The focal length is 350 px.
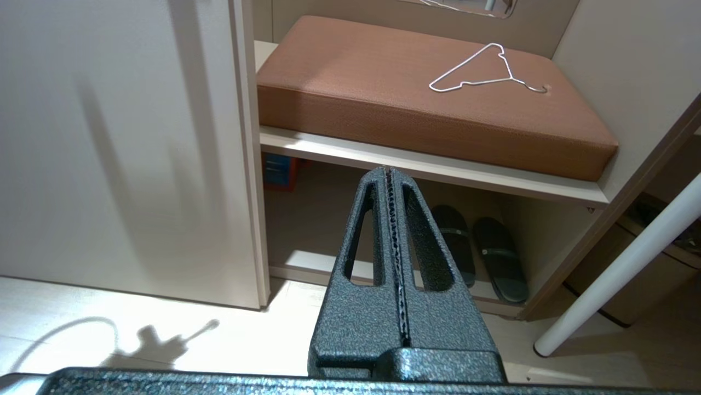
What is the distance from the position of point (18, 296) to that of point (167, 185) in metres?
0.561

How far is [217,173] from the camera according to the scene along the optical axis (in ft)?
1.926

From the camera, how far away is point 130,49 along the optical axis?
18.09 inches

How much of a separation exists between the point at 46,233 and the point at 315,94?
0.631 metres

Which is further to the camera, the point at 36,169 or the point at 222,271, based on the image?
the point at 222,271

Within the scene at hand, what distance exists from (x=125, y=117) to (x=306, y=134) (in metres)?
0.298

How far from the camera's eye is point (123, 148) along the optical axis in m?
0.567

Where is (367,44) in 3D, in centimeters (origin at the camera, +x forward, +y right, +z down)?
(82.4, 3.8, -36.4)

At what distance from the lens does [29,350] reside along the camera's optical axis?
746 mm

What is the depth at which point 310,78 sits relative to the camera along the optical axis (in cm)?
66.1

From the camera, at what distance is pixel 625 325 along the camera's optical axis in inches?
38.63

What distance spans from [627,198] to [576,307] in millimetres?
258

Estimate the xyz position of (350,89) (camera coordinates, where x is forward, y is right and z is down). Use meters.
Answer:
(0.647, -0.001, -0.201)

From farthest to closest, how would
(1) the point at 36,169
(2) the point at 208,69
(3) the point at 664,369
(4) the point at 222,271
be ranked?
(3) the point at 664,369
(4) the point at 222,271
(1) the point at 36,169
(2) the point at 208,69

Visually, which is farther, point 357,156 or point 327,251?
point 327,251

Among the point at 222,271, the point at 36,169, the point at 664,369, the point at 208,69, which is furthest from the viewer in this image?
the point at 664,369

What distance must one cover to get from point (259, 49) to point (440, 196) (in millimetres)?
701

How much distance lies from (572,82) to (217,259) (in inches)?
35.86

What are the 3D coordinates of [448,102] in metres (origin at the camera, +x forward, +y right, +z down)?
(0.655, 0.182, -0.181)

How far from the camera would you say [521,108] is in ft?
2.195

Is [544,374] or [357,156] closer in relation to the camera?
[357,156]

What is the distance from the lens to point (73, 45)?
1.516 feet

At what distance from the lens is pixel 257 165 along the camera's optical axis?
0.591 metres
